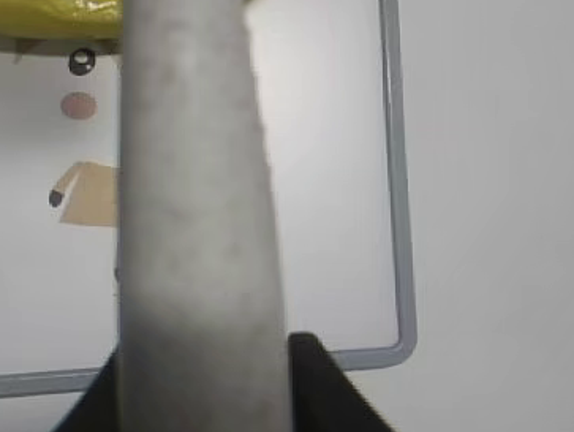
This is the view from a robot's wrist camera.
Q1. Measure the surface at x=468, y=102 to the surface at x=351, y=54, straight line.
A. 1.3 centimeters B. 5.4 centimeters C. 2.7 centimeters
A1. B.

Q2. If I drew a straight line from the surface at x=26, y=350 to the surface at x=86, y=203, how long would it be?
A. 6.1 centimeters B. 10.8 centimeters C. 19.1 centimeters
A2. A.

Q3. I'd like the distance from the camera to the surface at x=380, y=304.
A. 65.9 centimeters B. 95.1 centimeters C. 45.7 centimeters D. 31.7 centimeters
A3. D.

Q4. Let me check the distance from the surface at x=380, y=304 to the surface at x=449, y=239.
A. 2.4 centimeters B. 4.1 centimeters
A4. B.

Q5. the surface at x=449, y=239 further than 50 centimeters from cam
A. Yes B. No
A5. B.

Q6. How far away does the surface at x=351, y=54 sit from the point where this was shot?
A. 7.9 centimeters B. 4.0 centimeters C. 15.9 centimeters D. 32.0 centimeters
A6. D.

